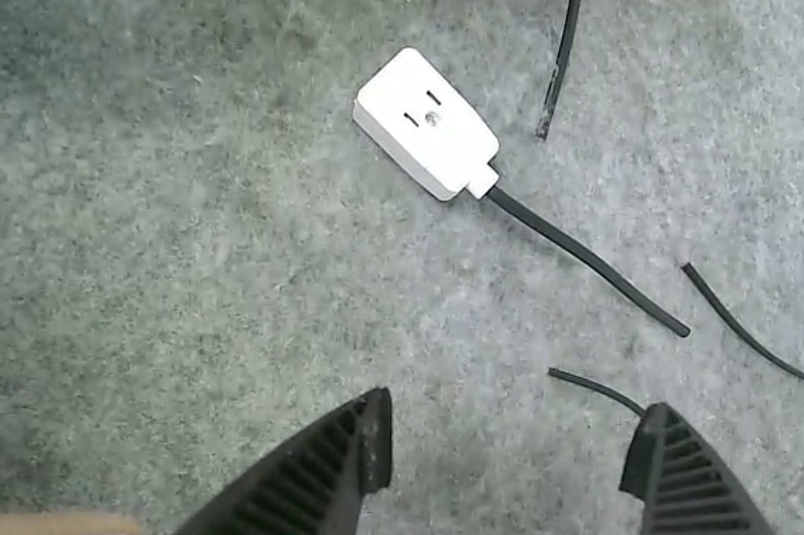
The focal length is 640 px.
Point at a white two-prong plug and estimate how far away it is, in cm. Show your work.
Location: (409, 107)
Edge pixels: (375, 75), (489, 189)
Size in pixels = √((489 − 375)² + (189 − 75)²) = 161 px
True size ≈ 5.7 cm
Depth = focal length × true size / size in pixels = 640 × 5.7 / 161 = 22.7 cm
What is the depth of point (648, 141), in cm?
29.9
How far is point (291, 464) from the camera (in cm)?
10.4
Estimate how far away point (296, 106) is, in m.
0.231
